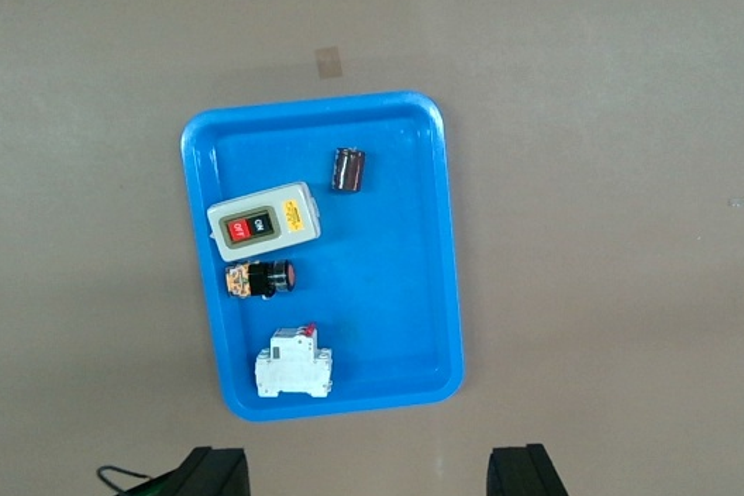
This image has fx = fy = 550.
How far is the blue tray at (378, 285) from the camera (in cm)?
57.6
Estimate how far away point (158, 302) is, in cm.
59.6
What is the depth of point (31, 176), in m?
0.564
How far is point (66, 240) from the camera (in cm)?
57.8
